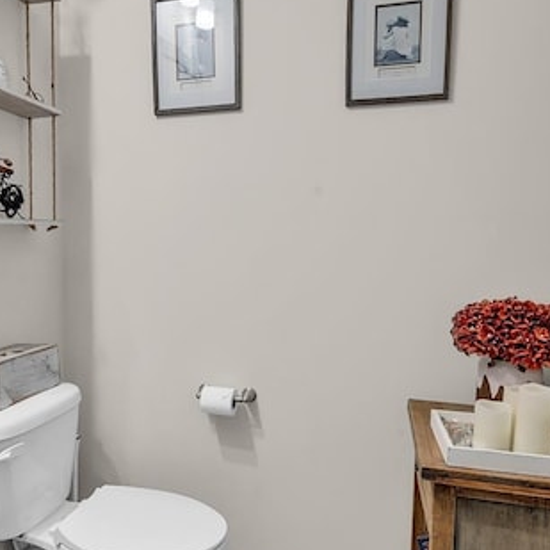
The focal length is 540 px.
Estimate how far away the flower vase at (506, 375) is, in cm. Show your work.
Endpoints: (478, 373), (544, 376)
Real size ≈ 15.7 cm
Apparent size = √((544 − 478)² + (376 − 373)²) = 66 px
Distance from the camera = focal length × real size / apparent size = 540 × 15.7 / 66 = 128.5 cm
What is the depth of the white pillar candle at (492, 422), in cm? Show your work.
Endpoints: (492, 400), (492, 450)
Real size ≈ 9.8 cm
Apparent size = 450 − 400 = 50 px
Distance from the camera = focal length × real size / apparent size = 540 × 9.8 / 50 = 105.8 cm
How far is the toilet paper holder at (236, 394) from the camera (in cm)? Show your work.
Endpoints: (196, 391), (256, 396)
Real size ≈ 19.5 cm
Apparent size = √((256 − 196)² + (396 − 391)²) = 60 px
Distance from the camera = focal length × real size / apparent size = 540 × 19.5 / 60 = 175.5 cm
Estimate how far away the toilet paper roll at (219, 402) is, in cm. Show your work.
Endpoints: (197, 400), (235, 400)
Real size ≈ 11.9 cm
Apparent size = 235 − 197 = 38 px
Distance from the camera = focal length × real size / apparent size = 540 × 11.9 / 38 = 169.1 cm
